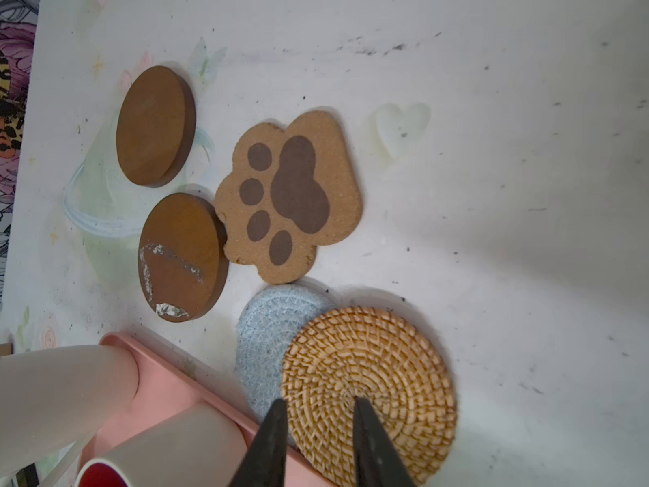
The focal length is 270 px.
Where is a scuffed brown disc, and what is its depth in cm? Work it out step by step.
Pixel: (182, 261)
Edge pixels: (177, 193), (187, 319)
Size in the image = √((187 − 177)² + (319 − 193)²) = 126 px
True size ≈ 10.6 cm
Depth = focal length × true size / size in the image = 270 × 10.6 / 126 = 22.7 cm
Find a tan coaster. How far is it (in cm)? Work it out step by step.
Pixel: (287, 195)
Edge pixels: (269, 123), (304, 274)
Size in the image = √((304 − 269)² + (274 − 123)²) = 155 px
True size ≈ 11.3 cm
Depth = focal length × true size / size in the image = 270 × 11.3 / 155 = 19.7 cm
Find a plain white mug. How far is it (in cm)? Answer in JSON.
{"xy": [36, 401], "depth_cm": 20.2}
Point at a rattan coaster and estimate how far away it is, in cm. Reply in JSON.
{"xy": [357, 352], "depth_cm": 16.7}
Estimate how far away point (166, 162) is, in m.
0.254
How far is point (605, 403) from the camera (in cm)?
12.5
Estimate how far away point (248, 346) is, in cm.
21.6
